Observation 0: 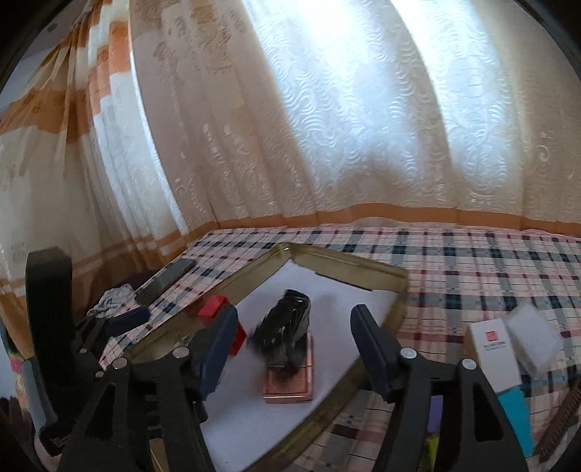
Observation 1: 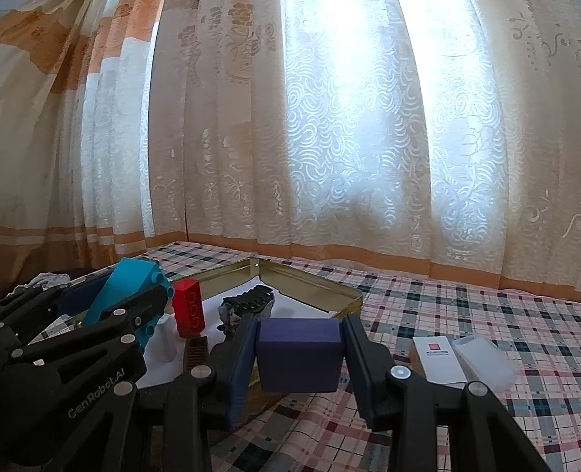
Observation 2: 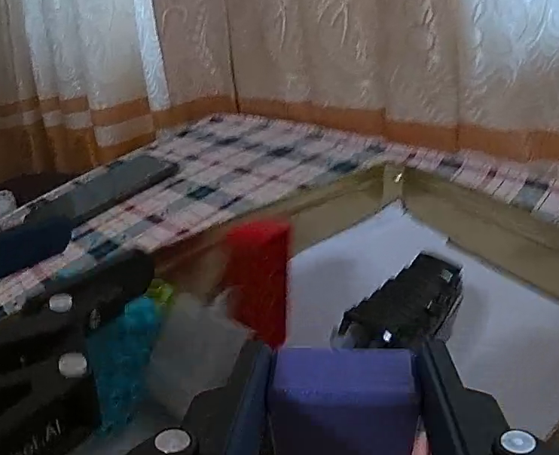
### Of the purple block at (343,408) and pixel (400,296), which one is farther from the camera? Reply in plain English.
I think pixel (400,296).

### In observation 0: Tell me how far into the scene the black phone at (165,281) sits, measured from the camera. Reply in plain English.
Depth: 0.411 m.

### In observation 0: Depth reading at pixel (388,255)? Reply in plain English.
0.320 m.

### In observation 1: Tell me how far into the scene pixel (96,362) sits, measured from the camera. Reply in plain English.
Looks like 0.073 m.

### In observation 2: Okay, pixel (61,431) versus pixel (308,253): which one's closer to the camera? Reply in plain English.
Closer: pixel (61,431)

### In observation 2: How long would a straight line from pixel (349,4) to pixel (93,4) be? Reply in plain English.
That's roughly 0.449 m.

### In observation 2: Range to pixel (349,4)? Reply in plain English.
The camera is 0.437 m from pixel (349,4).

